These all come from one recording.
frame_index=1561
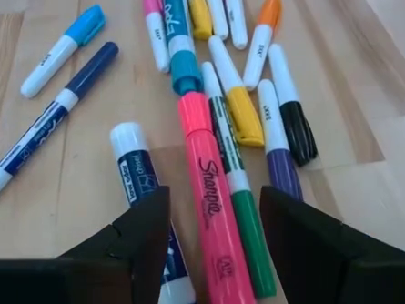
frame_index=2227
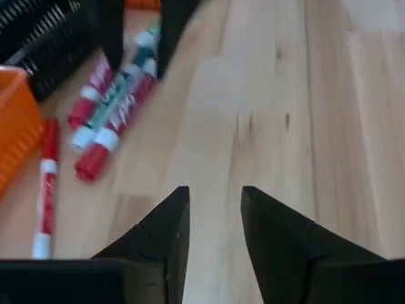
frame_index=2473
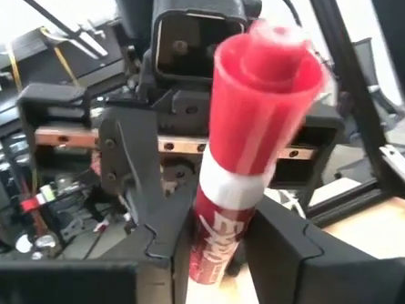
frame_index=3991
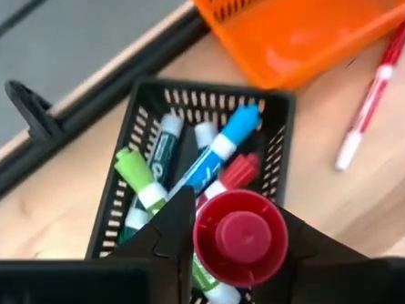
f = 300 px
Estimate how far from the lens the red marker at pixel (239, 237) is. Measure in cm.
6.1 cm.
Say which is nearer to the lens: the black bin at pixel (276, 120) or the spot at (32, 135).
The black bin at pixel (276, 120).
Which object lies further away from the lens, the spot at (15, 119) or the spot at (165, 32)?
The spot at (15, 119).
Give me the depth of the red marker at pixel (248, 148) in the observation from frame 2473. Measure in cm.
6.3 cm.
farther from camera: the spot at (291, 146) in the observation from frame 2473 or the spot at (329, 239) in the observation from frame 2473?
The spot at (291, 146) in the observation from frame 2473.
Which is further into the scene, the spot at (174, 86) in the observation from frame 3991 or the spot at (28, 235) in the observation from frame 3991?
The spot at (28, 235) in the observation from frame 3991.
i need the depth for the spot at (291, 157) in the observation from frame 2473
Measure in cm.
19.4 cm.
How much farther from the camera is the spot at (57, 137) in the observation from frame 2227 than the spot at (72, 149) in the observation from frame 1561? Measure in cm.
7.7 cm.
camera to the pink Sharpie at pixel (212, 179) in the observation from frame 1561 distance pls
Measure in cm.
14.1 cm.
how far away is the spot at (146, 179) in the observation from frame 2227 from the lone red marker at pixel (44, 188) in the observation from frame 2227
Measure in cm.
7.5 cm.
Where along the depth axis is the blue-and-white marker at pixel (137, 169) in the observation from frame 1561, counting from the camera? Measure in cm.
14.2 cm.
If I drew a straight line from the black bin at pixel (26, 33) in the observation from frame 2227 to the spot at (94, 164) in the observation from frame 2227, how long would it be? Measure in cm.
22.7 cm.
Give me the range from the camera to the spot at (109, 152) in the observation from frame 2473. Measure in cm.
15.9 cm.
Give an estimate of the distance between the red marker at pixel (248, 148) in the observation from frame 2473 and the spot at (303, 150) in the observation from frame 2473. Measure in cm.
13.6 cm.
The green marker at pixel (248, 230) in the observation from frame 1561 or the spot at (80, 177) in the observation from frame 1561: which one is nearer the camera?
The green marker at pixel (248, 230) in the observation from frame 1561.
